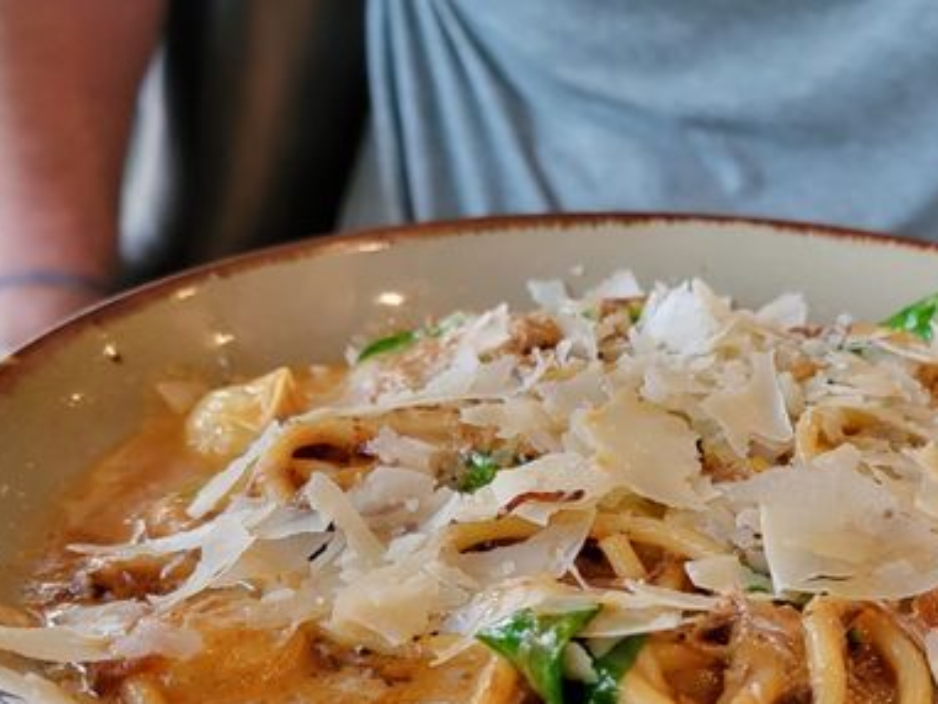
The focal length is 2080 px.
Quick one: is the green herb leaf near x=550, y=663 under 0.01 m wide?

No.

For this image, determine the depth of the green herb leaf near x=550, y=663. I need it in meters. Digits only.

0.334

How far are the shaved parmesan cheese near x=855, y=535 and the green herb leaf near x=550, y=663 from each other? I need it in meters. Digits only.

0.059

